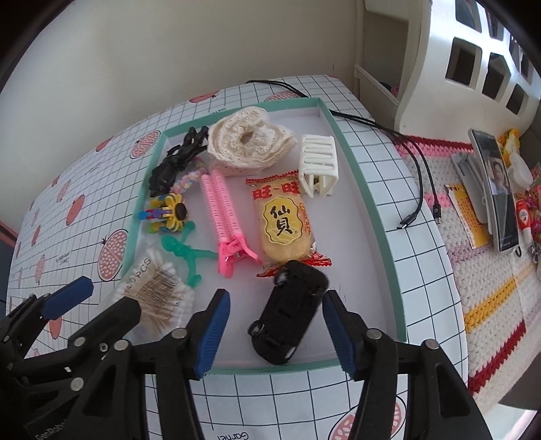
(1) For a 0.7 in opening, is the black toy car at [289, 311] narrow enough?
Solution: No.
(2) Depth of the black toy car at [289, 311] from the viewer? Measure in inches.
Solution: 5.1 in.
